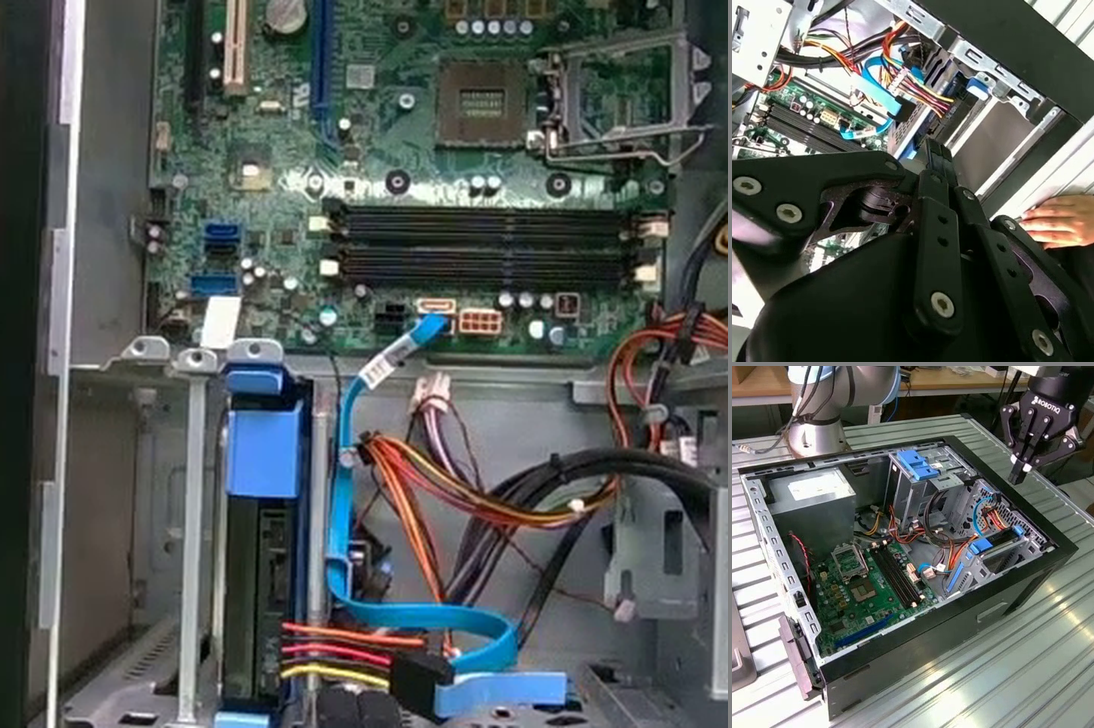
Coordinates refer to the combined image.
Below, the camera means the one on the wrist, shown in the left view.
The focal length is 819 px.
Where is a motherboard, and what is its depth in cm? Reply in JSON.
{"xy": [437, 131], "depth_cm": 38.0}
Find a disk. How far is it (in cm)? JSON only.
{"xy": [259, 530], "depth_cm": 25.1}
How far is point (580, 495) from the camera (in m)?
0.363
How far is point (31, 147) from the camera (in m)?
0.239
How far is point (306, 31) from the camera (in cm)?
38.8
